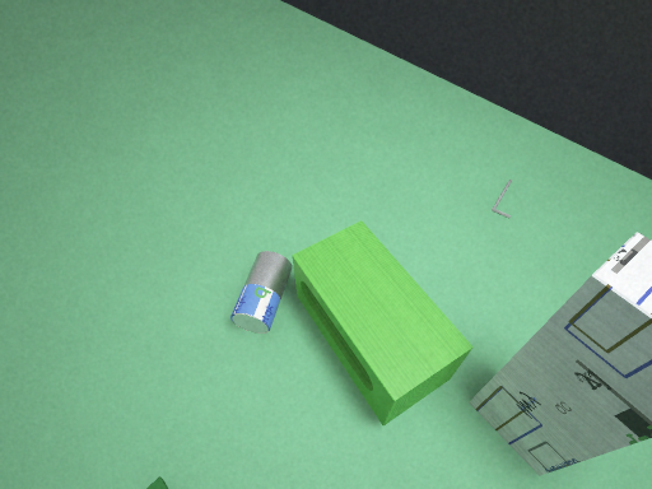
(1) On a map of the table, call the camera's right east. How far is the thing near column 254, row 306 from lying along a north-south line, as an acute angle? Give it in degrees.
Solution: 15°
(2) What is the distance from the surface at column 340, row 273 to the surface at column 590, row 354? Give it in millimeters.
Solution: 160 mm
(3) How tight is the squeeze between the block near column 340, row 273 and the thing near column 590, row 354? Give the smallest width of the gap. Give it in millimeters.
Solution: 20 mm
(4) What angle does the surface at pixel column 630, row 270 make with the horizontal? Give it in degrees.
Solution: 0°
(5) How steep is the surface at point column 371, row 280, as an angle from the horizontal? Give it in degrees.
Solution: 0°
